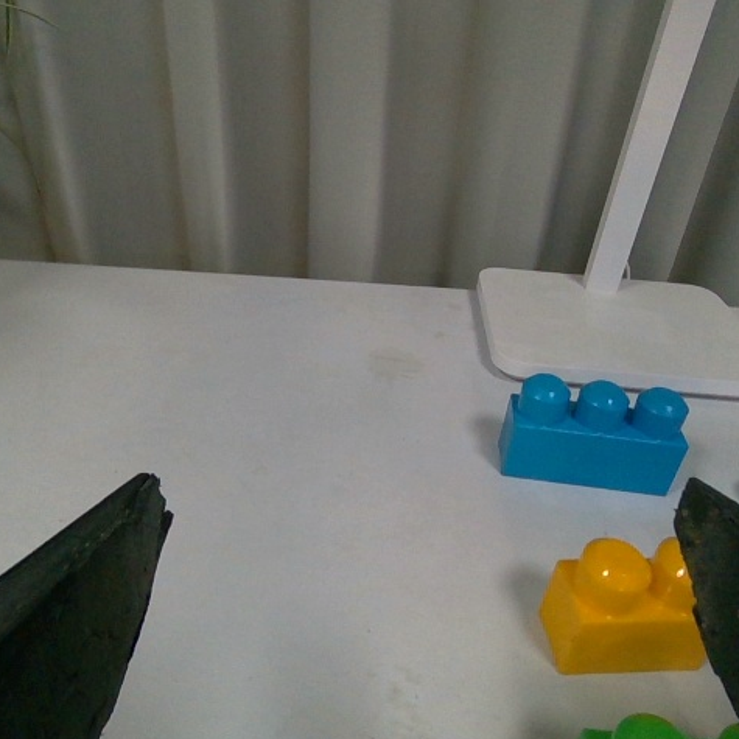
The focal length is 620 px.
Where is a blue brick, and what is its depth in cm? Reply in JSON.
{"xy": [596, 442], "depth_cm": 34.2}
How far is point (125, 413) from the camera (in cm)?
39.7
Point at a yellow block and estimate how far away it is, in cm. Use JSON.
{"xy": [616, 607], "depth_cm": 24.2}
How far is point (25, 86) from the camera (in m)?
0.554
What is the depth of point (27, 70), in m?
0.539
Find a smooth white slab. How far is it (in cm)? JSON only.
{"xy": [644, 335], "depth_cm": 48.5}
